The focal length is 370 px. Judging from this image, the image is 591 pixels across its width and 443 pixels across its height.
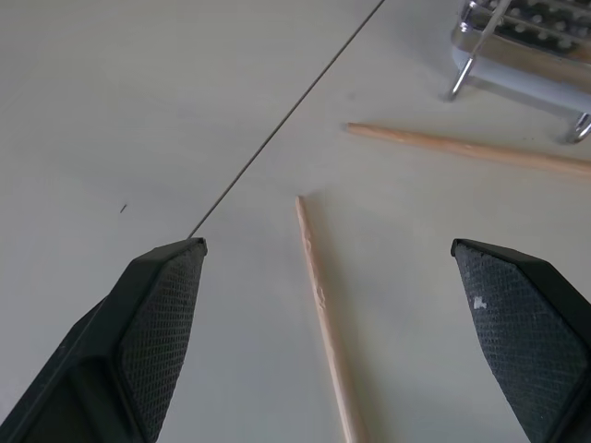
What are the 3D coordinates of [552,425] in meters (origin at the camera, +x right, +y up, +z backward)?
(0.045, -0.035, -0.063)

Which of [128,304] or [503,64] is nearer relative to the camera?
[128,304]

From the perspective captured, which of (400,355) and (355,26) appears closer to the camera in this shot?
(400,355)

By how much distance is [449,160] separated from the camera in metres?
0.158

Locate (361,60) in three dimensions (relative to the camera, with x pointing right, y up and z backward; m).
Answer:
(0.034, 0.082, -0.182)

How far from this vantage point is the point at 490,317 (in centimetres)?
8.4

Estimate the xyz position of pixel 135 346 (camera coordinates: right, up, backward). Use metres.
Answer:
(-0.027, -0.021, -0.062)

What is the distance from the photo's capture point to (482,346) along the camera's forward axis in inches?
3.51

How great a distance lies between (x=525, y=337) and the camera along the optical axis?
0.071 m

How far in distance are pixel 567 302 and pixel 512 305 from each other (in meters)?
0.011

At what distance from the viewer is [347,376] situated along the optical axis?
0.133m

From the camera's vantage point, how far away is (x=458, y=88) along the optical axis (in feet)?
0.551

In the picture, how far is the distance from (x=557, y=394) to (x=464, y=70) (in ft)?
0.469

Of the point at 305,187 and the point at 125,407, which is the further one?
the point at 305,187

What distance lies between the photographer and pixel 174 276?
7.8 cm

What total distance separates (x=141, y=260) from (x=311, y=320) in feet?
0.265

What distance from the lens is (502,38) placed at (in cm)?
16.0

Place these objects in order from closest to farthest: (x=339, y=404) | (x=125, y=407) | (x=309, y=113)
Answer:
(x=125, y=407), (x=339, y=404), (x=309, y=113)

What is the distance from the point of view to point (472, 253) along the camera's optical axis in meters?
0.093

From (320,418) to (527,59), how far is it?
0.578ft

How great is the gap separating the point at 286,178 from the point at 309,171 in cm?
1.1

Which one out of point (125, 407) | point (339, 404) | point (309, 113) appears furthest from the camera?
point (309, 113)

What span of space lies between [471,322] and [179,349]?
0.102m
